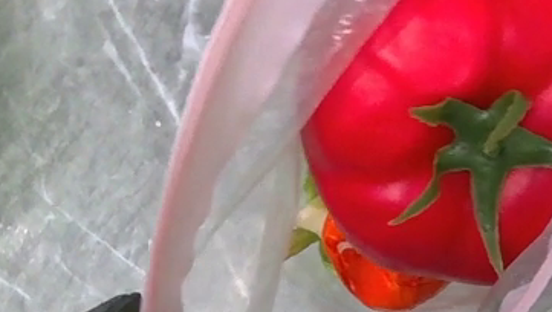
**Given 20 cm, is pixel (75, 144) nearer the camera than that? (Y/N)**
N

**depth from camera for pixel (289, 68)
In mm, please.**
about 117 mm

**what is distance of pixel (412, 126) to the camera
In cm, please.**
about 12.7 cm

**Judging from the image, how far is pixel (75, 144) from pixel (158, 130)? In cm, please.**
about 4.4 cm

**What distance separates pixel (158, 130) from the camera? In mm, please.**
about 357 mm

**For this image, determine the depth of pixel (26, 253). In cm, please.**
about 35.5 cm

